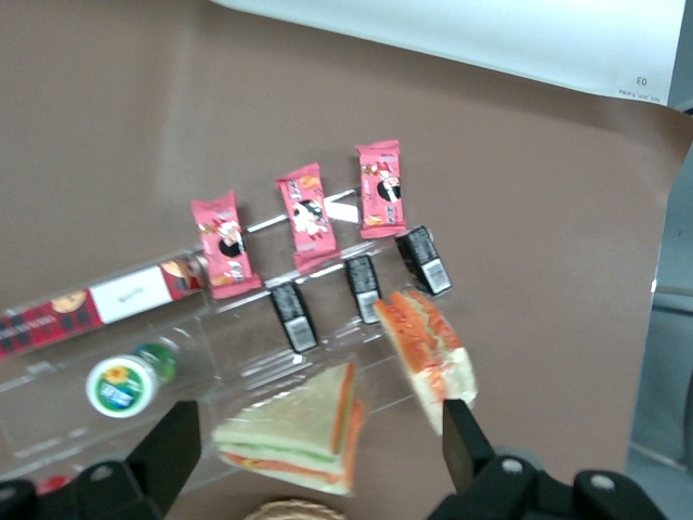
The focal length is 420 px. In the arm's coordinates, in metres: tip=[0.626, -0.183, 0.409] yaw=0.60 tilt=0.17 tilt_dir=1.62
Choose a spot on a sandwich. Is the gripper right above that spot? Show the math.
Sandwich: at (297, 438)
Spot straight below the gripper: (318, 306)
Gap right in the picture ≈ -0.019 m
Gap up in the picture ≈ -0.085 m
Picture right, in the arm's axes = (cos(yaw), sin(yaw)) = (cos(0.60), sin(0.60)) = (0.825, 0.565)
Picture up, in the arm's axes = (-sin(yaw), cos(yaw)) = (-0.565, 0.825)
Move = gap right · picture right + gap up · picture up = -0.019 · (0.825, 0.565) + (-0.085) · (-0.565, 0.825) = (0.032, -0.081) m
Target = tip + move = (0.626, -0.183) + (0.032, -0.081) = (0.658, -0.264) m
Distance to move = √(0.032² + (-0.081)²) = 0.087 m
Lined up (within 0.02 m)? 0.087 ≥ 0.02, so no
